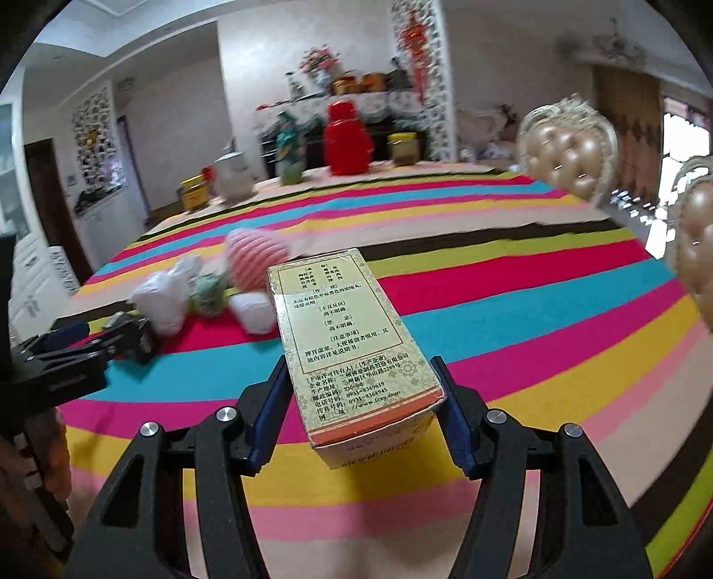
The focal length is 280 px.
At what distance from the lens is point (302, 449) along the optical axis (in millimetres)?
156

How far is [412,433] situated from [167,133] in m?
4.306

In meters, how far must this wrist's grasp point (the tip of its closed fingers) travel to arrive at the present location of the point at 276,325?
0.156

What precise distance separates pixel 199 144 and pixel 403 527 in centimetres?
405.0

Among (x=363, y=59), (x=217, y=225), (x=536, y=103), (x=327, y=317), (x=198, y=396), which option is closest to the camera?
(x=327, y=317)

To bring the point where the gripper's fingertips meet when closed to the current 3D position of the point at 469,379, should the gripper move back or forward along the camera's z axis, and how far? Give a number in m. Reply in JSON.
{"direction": "forward", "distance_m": 0.057}

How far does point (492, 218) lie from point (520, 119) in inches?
150.53

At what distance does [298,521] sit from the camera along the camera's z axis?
4.53 inches

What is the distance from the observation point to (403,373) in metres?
0.094

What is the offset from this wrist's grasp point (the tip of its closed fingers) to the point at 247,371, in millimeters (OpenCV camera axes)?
(-97, 30, 87)

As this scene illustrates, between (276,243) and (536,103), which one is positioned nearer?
(276,243)

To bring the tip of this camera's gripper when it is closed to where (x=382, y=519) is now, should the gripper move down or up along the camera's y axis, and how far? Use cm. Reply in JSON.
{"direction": "down", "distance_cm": 8.9}

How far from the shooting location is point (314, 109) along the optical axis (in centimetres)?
205.2

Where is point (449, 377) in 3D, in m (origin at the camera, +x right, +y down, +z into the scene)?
(0.035, 0.032, 0.098)

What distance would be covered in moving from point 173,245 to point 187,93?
364.5 cm

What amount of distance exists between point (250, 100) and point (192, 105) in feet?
4.403

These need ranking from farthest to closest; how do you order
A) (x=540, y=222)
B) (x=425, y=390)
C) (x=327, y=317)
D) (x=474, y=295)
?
(x=540, y=222)
(x=474, y=295)
(x=327, y=317)
(x=425, y=390)

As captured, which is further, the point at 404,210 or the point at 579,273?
the point at 404,210

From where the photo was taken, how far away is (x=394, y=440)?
0.097 metres

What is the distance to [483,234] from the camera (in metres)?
0.374

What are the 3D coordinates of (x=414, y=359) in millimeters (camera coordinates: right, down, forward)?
(21, 24, 99)

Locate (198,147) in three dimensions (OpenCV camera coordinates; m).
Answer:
(-2.151, -1.962, 2.832)

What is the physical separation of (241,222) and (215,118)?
339.0cm

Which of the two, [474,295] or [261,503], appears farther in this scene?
[474,295]

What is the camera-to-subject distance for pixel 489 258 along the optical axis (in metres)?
0.320

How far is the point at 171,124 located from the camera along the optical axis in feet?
8.345

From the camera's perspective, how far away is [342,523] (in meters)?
0.114
